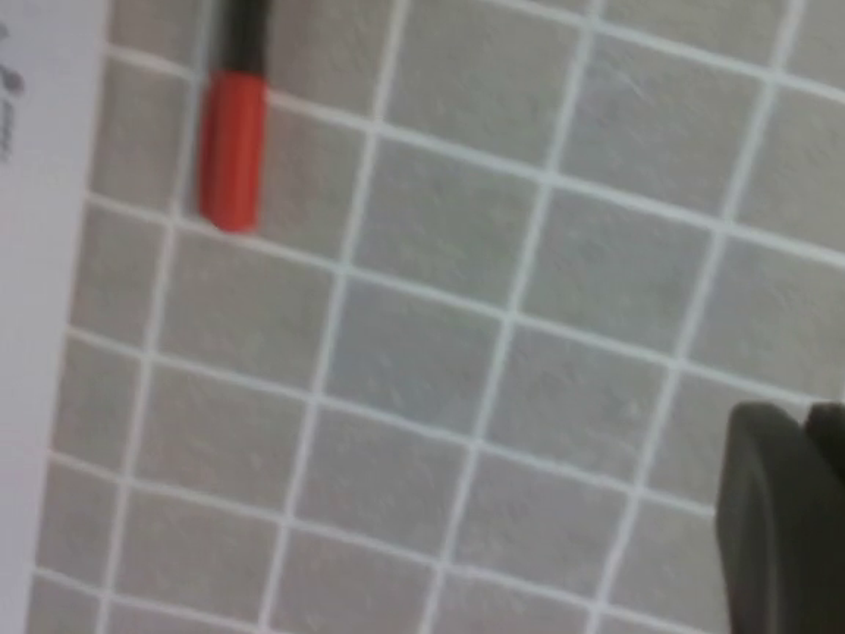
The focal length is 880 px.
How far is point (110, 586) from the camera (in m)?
0.277
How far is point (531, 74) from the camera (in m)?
0.230
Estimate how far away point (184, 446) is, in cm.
26.4
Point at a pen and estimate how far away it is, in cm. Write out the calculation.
Location: (232, 124)
Endpoints: (214, 77), (264, 82)
Size in pixels = √((264 − 214)² + (82 − 77)²) = 50 px
Real size ≈ 1.3 cm
Distance = focal length × real size / size in pixels = 880 × 1.3 / 50 = 22.9 cm
